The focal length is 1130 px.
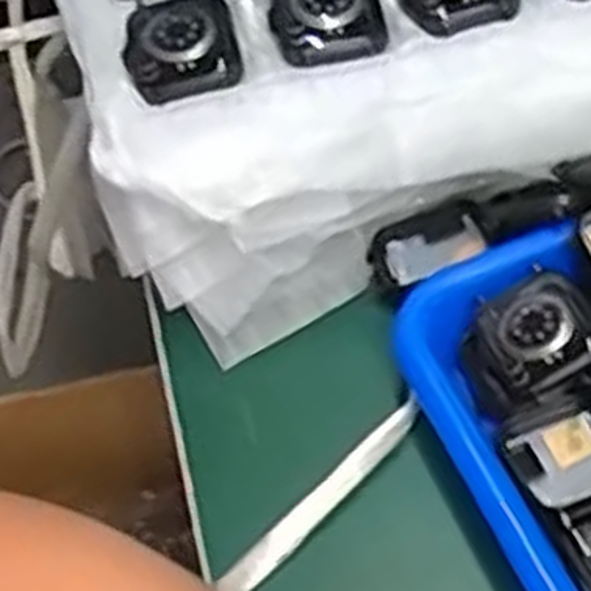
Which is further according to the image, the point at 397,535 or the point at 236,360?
the point at 236,360

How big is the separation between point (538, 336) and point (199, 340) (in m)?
0.121

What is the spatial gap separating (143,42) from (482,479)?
0.186 metres

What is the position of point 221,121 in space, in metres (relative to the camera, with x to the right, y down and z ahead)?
(-0.025, -0.058, 0.385)

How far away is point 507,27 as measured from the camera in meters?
0.385

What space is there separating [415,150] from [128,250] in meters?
0.106

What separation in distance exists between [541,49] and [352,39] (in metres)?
0.064

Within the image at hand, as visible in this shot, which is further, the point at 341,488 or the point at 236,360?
the point at 236,360

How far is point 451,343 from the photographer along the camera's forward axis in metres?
0.385

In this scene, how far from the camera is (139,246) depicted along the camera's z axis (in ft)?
1.314

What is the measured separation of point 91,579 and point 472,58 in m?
0.206

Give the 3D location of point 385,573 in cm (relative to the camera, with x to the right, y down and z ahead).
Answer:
(2.9, 8.8, 35.6)

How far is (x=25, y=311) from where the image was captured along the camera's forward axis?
76.6 cm

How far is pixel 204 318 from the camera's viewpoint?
40.4 cm

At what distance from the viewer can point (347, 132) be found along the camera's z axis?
372mm

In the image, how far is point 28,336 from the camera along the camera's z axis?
0.782m

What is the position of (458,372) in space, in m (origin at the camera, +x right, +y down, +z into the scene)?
(0.057, 0.027, 0.392)

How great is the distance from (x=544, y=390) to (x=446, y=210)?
0.314ft

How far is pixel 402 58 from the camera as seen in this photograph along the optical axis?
0.382 m

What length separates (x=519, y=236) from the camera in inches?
15.38

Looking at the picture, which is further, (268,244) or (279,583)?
(268,244)
